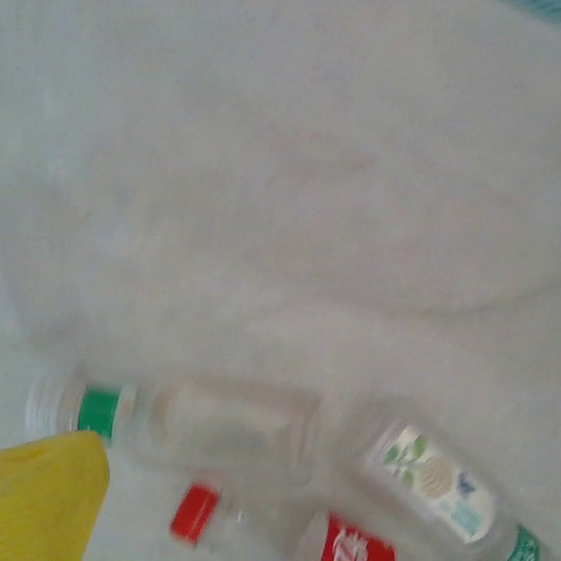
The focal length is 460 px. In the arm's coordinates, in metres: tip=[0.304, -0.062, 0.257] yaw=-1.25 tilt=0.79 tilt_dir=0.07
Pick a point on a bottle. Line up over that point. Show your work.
Bottle: pixel (236, 429)
Spot straight below the gripper: (252, 434)
Gap right in the image ≈ -0.010 m
Gap up in the image ≈ 0.003 m
Image right, in the arm's axes = (cos(yaw), sin(yaw)) = (cos(-1.25), sin(-1.25)) = (0.315, -0.949)
Image up, in the arm's axes = (-sin(yaw), cos(yaw)) = (0.949, 0.315)
Move = gap right × image right + gap up × image up = -0.010 × (0.315, -0.949) + 0.003 × (0.949, 0.315) = (0.000, 0.010) m
Goal = tip + move = (0.304, -0.062) + (0.000, 0.010) = (0.304, -0.052) m
Distance to move = √(0.000² + 0.010²) = 0.010 m
Lined up before the move (within 0.02 m)? 0.010 < 0.02, so yes
